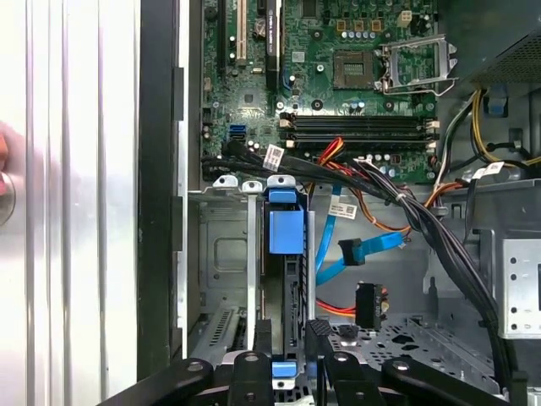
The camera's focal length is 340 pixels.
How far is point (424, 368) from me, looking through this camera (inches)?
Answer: approximately 4.2 in
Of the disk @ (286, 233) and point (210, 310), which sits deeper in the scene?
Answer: point (210, 310)
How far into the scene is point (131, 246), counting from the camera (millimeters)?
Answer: approximately 362 mm
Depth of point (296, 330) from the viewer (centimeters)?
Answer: approximately 20.9 cm
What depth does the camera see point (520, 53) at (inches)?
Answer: approximately 10.3 in
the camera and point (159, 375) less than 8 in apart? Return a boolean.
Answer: true
